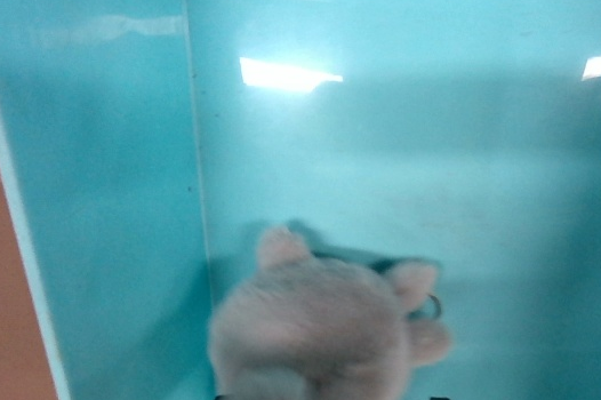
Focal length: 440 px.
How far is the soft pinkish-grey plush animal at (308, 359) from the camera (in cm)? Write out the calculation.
Actual size ≈ 8.1 cm
Endpoints: (209, 335), (407, 384)
Size in the image = √((407 − 209)² + (384 − 335)²) = 204 px
Depth = focal length × actual size / size in the image = 440 × 8.1 / 204 = 17.5 cm
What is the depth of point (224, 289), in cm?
22.7
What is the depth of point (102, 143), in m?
0.14
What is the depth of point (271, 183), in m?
0.21
